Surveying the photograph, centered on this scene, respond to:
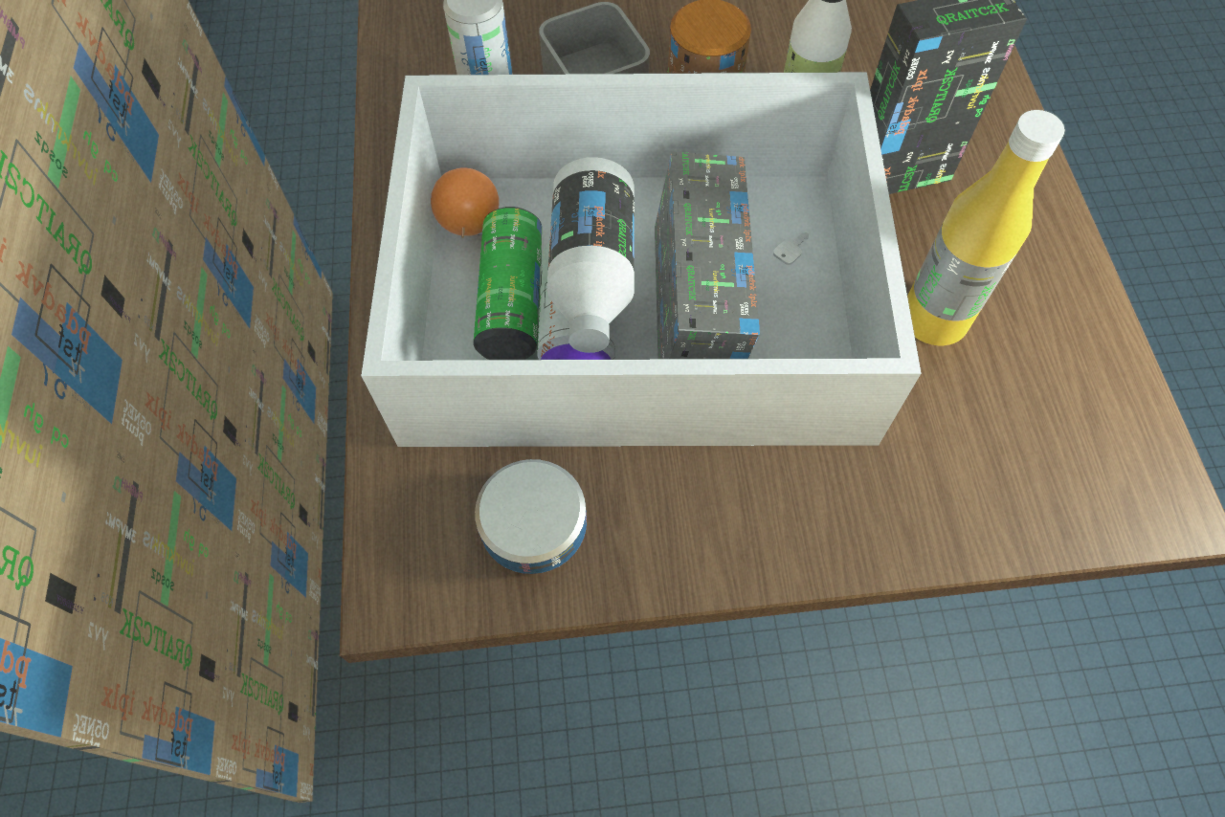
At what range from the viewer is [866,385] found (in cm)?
66.1

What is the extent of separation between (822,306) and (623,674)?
88.7cm

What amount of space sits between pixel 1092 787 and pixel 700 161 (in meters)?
1.236

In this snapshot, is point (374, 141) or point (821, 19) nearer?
point (821, 19)

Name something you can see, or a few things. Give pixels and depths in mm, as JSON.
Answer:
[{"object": "key", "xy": [790, 250], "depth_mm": 839}]

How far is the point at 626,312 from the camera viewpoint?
2.665ft

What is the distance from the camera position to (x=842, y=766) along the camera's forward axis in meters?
1.433

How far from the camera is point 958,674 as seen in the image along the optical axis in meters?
1.497

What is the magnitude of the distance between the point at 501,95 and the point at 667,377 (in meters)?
0.318

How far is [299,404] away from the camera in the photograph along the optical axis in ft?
5.108

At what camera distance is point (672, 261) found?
0.725 meters

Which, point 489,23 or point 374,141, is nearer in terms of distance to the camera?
point 489,23

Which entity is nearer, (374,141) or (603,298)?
(603,298)

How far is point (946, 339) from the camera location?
787 mm

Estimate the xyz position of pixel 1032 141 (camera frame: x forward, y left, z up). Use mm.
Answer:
(600, -278, 177)

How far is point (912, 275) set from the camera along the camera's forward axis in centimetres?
83.2

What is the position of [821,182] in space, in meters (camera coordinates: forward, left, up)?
(0.880, -0.203, 0.220)

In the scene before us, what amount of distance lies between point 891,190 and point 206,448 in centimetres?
87.1
